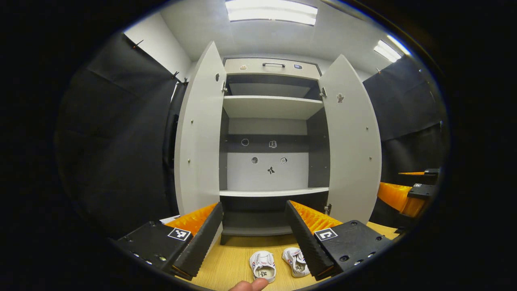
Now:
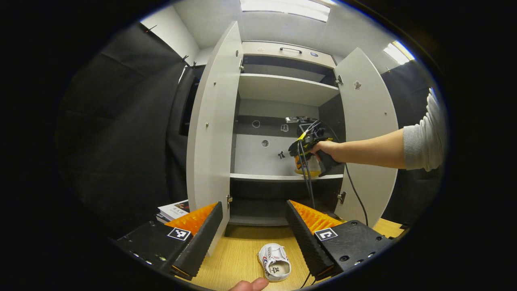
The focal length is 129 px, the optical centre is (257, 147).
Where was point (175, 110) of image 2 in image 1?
[169, 128]
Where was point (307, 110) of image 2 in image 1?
[294, 125]
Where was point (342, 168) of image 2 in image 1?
[328, 182]
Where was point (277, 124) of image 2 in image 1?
[265, 141]
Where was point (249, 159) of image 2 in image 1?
[240, 176]
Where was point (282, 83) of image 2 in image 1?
[265, 102]
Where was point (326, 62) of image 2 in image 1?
[311, 73]
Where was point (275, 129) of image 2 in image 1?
[263, 146]
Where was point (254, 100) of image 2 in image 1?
[242, 118]
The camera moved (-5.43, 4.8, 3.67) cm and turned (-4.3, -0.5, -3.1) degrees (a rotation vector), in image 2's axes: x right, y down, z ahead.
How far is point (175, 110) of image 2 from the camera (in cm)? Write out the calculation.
Same point in image 1: (169, 128)
Lens distortion: too large to triangulate
Depth by eye ≈ 81.0 cm
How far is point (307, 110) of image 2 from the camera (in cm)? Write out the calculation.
Same point in image 1: (294, 125)
Lens distortion: too large to triangulate
Depth by eye ≈ 68.1 cm
